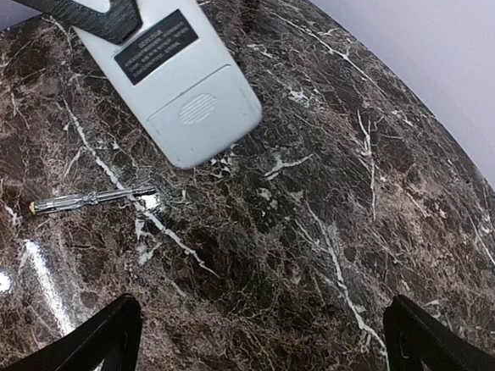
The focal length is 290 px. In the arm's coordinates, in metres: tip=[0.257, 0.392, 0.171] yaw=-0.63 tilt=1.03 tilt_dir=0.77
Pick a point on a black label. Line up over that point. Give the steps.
Black label: pixel (164, 40)
Where the gripper would land: (215, 323)
Error right in the image ≈ -0.052 m
Error up in the image ≈ 0.104 m
Image right, in the arm's axes = (cos(yaw), sin(yaw)) = (cos(-0.63), sin(-0.63)) = (0.808, -0.589)
Image up, in the arm's axes = (-sin(yaw), cos(yaw)) = (0.589, 0.808)
Move = error right × image right + error up × image up = -0.052 × (0.808, -0.589) + 0.104 × (0.589, 0.808) = (0.019, 0.115) m
Target = tip + move = (0.257, 0.392) + (0.019, 0.115) = (0.276, 0.507) m
Length of the move = √(0.019² + 0.115²) = 0.117 m
Lined up to begin with (within 0.02 m)? 0.117 ≥ 0.02, so no
